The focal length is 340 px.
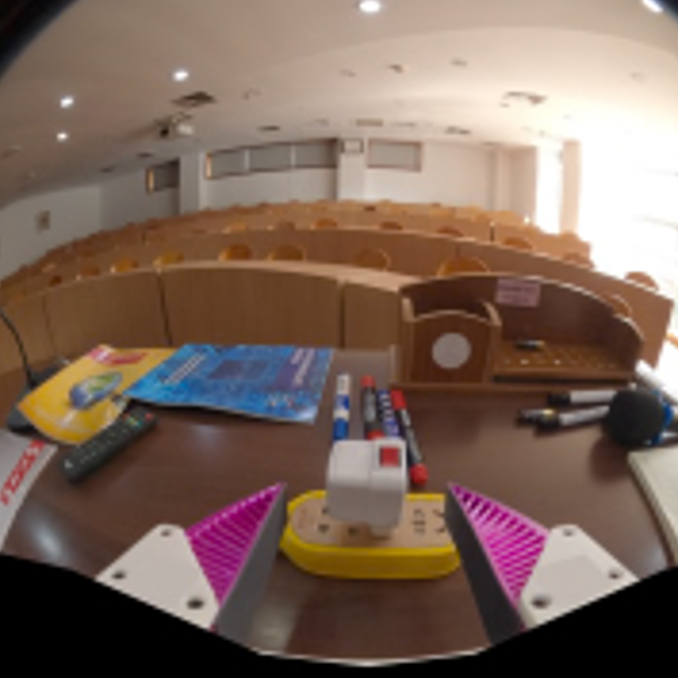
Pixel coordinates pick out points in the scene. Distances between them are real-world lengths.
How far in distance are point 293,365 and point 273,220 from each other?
13.524ft

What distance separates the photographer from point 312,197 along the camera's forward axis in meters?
6.662

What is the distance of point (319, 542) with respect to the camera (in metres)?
0.195

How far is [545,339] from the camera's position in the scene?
1.602 feet

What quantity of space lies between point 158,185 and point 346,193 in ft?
14.776

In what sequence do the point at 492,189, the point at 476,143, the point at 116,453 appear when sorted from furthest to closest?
1. the point at 492,189
2. the point at 476,143
3. the point at 116,453

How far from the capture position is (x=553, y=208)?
497.8cm

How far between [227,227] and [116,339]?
2148 mm

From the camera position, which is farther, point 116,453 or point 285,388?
point 285,388

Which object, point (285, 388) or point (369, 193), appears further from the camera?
point (369, 193)

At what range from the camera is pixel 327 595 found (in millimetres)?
182

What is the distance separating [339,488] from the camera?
0.573 ft

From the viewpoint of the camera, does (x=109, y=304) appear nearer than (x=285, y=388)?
No

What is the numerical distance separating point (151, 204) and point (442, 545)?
856.6 cm

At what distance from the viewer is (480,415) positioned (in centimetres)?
37.8

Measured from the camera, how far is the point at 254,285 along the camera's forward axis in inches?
82.60

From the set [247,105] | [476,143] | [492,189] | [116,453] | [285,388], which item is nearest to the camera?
[116,453]

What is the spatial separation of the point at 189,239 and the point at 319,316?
2.622m

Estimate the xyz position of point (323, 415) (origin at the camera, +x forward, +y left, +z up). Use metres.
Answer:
(0.392, 0.019, -0.090)

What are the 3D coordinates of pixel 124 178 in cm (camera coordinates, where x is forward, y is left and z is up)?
(618.1, 537.1, 403.9)

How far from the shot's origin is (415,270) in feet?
9.109

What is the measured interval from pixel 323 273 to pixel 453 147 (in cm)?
596.5

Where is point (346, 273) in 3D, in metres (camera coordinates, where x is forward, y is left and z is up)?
(1.873, -0.039, 0.369)
